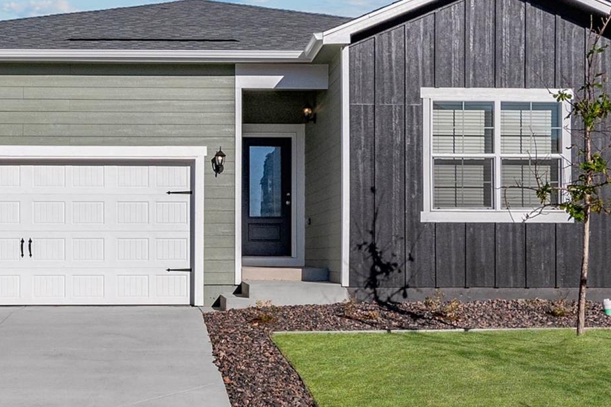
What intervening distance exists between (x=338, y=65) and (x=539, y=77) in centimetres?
276

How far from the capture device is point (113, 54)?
13021 mm

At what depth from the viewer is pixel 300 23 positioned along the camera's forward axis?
16.0 m

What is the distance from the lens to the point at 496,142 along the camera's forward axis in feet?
41.9

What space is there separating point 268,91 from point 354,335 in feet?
18.7

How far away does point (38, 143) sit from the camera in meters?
13.1

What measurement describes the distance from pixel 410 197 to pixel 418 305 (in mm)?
1460

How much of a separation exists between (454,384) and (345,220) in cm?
426

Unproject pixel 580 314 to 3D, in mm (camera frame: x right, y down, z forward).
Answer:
(3084, 1244, 10731)

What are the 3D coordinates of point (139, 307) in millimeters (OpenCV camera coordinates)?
(-2362, 1482, 13045)

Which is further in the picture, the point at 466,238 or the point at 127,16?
the point at 127,16

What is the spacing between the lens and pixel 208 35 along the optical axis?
1426cm

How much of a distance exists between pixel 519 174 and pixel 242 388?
5.86 meters

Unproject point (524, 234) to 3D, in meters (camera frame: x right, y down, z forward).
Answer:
(2.97, 0.42, 12.89)

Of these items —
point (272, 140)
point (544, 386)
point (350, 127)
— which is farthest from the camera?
point (272, 140)

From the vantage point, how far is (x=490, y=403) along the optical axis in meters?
8.17

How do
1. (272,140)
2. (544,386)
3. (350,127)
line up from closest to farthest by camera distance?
1. (544,386)
2. (350,127)
3. (272,140)

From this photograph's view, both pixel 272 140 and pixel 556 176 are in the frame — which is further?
pixel 272 140

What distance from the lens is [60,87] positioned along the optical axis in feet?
43.3

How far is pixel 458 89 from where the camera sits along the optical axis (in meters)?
12.8

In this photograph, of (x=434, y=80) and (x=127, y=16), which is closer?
(x=434, y=80)

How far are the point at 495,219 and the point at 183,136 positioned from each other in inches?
179

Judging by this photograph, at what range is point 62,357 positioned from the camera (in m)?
9.78
